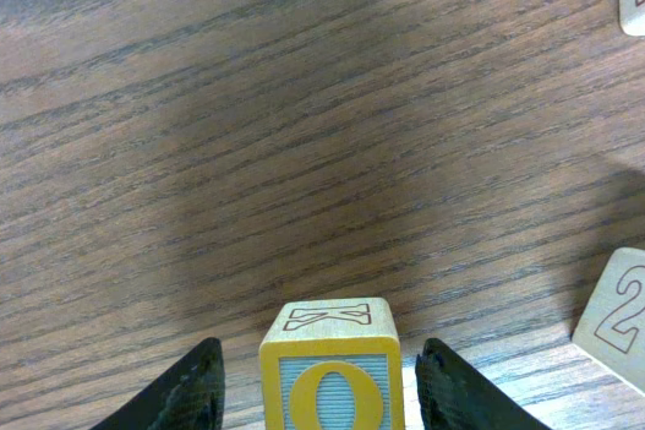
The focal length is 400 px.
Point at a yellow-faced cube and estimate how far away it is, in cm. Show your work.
Location: (329, 347)
Edges: (261, 374), (401, 367)
Apparent size = sqrt((401 - 261)**2 + (374 - 367)**2) = 140 px
Real size ~ 2.9 cm
Distance = focal length * real size / apparent size = 400 * 2.9 / 140 = 8.3 cm
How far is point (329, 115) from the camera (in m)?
0.109
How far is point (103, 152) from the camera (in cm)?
11.5
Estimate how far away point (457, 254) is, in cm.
10.8
